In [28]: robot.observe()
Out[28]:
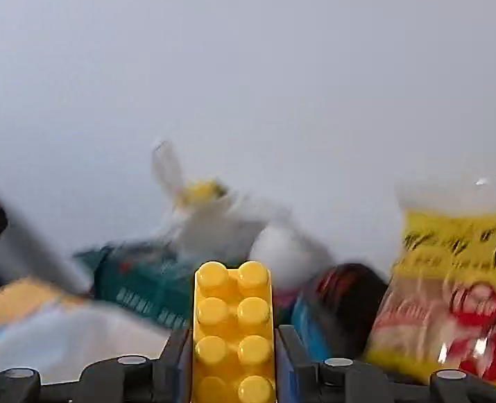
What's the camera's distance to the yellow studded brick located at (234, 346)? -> 13.4 centimetres.
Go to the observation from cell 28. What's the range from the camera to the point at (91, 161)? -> 95.6 centimetres.
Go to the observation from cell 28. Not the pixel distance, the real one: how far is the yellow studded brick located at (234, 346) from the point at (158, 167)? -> 50.4 centimetres.
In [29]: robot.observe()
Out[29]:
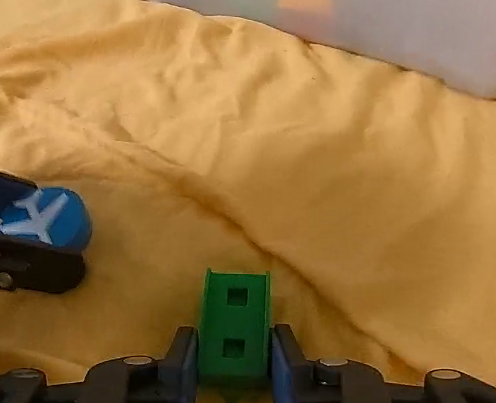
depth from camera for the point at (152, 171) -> 22.1 centimetres.
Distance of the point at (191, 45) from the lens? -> 28.9 centimetres.
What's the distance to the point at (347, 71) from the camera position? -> 27.2 centimetres.
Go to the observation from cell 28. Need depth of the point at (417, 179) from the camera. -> 69.0 centimetres.
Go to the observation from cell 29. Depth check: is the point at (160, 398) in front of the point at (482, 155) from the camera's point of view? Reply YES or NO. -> YES.
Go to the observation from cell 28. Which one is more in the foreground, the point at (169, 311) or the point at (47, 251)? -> The point at (169, 311).
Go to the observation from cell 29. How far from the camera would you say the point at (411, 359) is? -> 15.8 centimetres.
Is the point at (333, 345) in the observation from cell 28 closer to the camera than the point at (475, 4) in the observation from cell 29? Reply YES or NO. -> NO.
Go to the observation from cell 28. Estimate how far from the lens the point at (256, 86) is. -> 79.8 centimetres.
